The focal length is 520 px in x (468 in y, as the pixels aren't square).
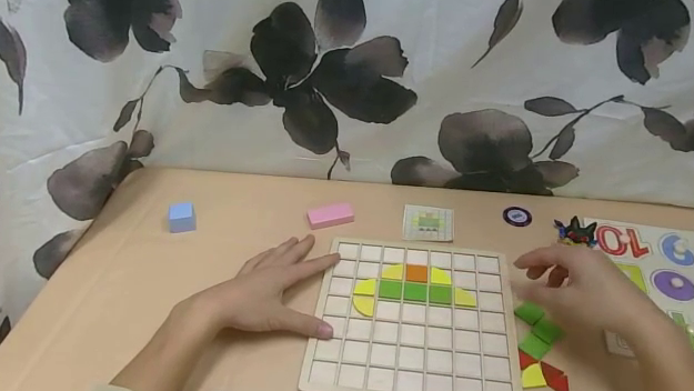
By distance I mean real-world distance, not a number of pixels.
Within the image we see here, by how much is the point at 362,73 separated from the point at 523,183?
0.984 ft

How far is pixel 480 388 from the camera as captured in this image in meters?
0.533

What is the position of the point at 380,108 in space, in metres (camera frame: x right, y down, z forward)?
(0.044, -0.127, 0.668)

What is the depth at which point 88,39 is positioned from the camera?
0.542m

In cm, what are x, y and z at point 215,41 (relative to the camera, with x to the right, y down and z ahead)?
(-15.7, -20.5, 61.2)

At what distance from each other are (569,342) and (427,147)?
0.322m

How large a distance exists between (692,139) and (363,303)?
46.9 centimetres

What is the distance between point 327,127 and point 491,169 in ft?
0.788

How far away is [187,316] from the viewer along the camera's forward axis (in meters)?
0.511

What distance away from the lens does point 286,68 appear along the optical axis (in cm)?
65.8

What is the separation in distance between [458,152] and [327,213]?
20.6 cm

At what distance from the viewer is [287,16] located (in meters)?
0.608

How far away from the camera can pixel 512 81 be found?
0.625 m

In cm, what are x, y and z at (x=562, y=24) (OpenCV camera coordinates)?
(24.5, -21.6, 57.2)

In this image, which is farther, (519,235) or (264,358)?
(519,235)

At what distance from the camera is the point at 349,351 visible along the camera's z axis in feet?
1.852

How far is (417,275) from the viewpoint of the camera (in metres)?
0.639

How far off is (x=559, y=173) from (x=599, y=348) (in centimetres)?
26.4

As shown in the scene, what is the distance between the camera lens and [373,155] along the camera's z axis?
0.744 meters
